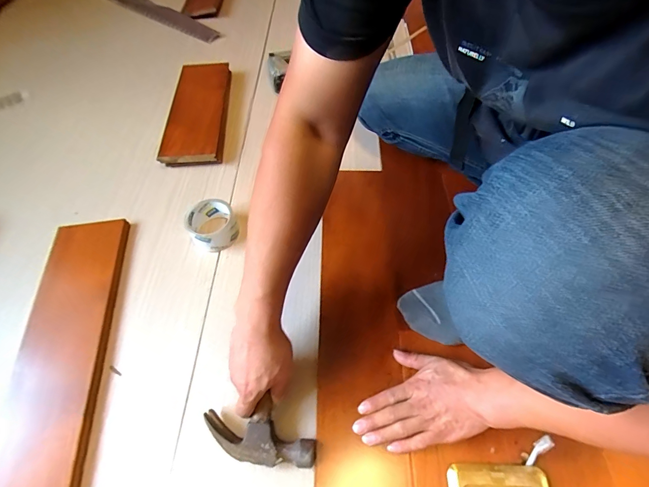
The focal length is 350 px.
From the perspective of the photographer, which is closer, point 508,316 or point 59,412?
point 508,316

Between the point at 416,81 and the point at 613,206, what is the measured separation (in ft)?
1.951

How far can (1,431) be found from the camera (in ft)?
1.587

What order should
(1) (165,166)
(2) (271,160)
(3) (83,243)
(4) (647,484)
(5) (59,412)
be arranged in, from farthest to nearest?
1. (1) (165,166)
2. (3) (83,243)
3. (5) (59,412)
4. (4) (647,484)
5. (2) (271,160)

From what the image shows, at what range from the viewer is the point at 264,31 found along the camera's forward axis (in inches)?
47.35

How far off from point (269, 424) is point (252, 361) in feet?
0.334

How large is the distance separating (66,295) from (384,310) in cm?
56.1

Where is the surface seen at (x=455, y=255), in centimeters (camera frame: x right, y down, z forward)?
(7.2, 0.6, 19.3)

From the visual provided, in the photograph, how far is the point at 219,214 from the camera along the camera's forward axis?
70.9 centimetres

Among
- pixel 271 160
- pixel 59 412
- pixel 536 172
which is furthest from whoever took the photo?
pixel 59 412

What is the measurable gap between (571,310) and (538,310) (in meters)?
0.012

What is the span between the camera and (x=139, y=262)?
66.5 cm

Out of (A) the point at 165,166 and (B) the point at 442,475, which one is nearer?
(B) the point at 442,475

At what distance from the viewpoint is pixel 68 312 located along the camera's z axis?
61.8 centimetres

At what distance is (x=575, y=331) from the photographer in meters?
0.146

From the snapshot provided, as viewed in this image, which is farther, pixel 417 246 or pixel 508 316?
pixel 417 246

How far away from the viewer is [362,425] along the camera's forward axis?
467mm

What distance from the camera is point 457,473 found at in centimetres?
44.1

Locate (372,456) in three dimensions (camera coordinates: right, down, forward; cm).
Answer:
(6.3, 27.9, 45.9)

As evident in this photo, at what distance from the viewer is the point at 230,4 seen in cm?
133.9

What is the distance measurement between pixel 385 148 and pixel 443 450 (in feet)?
1.955

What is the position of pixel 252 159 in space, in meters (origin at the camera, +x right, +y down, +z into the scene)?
(-0.171, -0.198, 0.826)

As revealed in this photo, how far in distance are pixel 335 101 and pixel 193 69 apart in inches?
30.12
